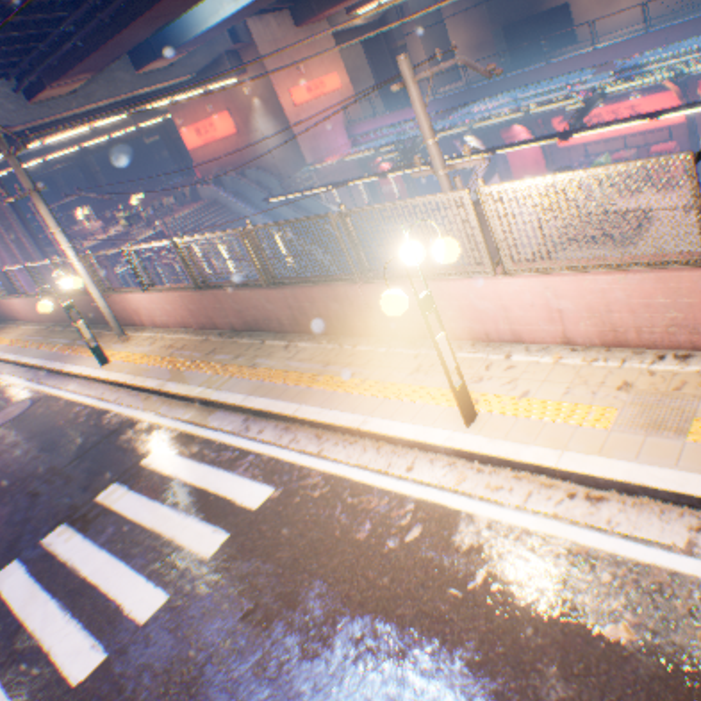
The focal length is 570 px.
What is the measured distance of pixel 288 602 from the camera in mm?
5812

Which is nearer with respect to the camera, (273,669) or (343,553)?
(273,669)

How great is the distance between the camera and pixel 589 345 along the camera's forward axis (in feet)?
22.1

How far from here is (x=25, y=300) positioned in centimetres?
2183

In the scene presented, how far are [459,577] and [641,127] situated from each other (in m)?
27.0

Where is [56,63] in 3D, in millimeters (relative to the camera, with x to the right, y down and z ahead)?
(-11374, -11319, 22588)

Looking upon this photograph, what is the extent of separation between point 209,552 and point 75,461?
16.0ft

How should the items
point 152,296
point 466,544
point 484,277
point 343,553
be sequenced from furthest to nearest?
point 152,296, point 484,277, point 343,553, point 466,544

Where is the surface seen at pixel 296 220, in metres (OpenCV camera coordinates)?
(-0.81, -2.10, 9.04)

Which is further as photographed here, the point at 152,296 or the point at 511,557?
the point at 152,296

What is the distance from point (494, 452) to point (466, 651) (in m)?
1.97

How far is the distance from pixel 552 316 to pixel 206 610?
495 cm

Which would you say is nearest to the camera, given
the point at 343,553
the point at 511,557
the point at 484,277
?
the point at 511,557

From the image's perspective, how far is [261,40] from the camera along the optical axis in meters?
33.2

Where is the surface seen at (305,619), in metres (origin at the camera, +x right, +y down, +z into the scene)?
(-0.36, 2.39, 5.53)

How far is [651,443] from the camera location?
16.9 feet

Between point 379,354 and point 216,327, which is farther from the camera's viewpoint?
point 216,327

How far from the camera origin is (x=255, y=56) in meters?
33.5

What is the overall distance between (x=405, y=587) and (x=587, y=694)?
5.82 feet

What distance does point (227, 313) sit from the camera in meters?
12.4

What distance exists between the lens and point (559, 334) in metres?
6.95

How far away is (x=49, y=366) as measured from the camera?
16.3 m

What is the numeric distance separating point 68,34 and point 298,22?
57.5ft
